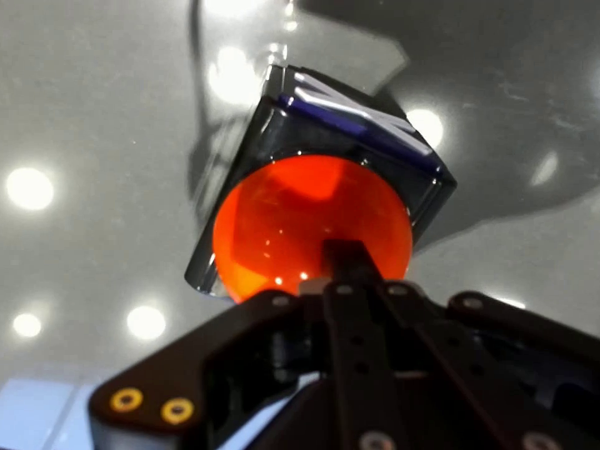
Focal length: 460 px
Prompt: Has the round orange-red dome at pixel (288, 213) got more than 70 mm of space between it and the camera? Format: JSON
Response: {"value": true}

Prompt: whats closer to the camera the surface at (51, 342) or the surface at (288, 214)
Format: JSON
Response: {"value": "surface at (288, 214)"}

Prompt: Need depth of the surface at (267, 147) from the camera. I need it in millimeters. Format: JSON
Response: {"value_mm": 198}

Prompt: Estimate depth: the surface at (330, 405). I need it in millimeters. Format: JSON
Response: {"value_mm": 86}

Prompt: Is the surface at (52, 389) less than 200 mm away from where the picture was taken? Format: JSON
Response: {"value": false}

Prompt: I'm checking: the surface at (202, 32) further than 400 mm from the camera? Format: JSON
Response: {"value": false}

